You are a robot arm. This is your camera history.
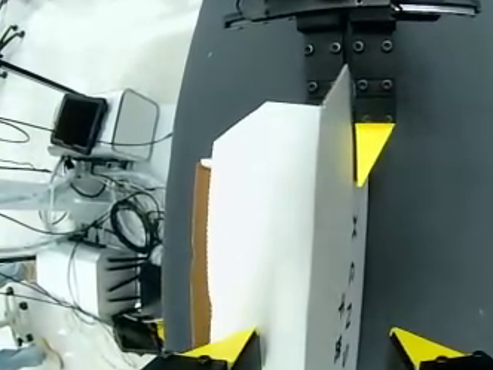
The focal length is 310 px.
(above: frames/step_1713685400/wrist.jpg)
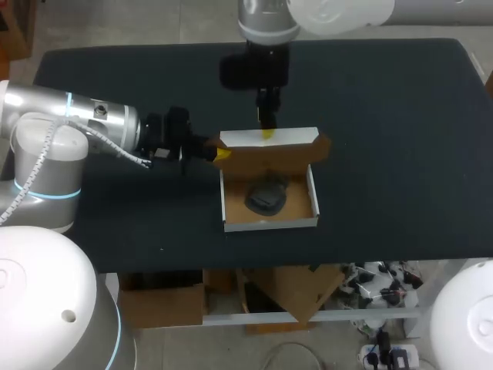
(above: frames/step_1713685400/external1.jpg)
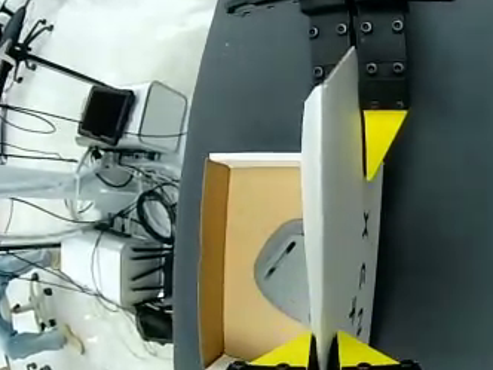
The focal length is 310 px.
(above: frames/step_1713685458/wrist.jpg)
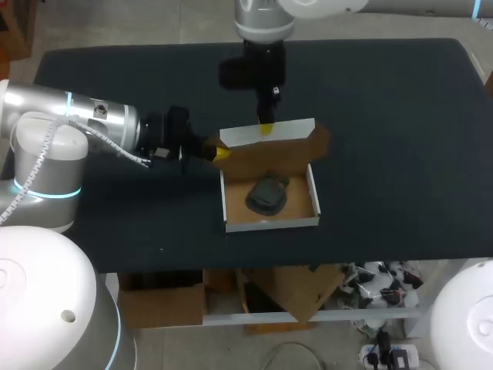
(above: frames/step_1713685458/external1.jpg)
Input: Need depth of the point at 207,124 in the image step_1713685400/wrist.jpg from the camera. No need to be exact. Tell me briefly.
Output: Depth: 322 mm.
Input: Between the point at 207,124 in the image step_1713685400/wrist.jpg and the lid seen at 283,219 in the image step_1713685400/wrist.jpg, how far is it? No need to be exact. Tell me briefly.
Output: My estimate is 231 mm.
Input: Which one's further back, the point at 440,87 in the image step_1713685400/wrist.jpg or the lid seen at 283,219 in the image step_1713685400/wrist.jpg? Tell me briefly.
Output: The point at 440,87 in the image step_1713685400/wrist.jpg lies farther out.
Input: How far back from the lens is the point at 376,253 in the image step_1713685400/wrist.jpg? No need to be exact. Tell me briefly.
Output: Depth: 250 mm.
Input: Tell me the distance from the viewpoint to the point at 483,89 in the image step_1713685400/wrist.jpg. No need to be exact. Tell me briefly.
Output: About 228 mm.
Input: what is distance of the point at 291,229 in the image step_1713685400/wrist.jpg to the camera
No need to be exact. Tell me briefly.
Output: It's about 108 mm away.
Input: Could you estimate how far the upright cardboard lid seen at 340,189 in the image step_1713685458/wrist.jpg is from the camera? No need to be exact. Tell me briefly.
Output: I'd say 116 mm.
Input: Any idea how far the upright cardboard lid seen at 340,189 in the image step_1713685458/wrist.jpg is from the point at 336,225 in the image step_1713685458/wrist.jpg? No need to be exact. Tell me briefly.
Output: About 14 mm, straight-line.
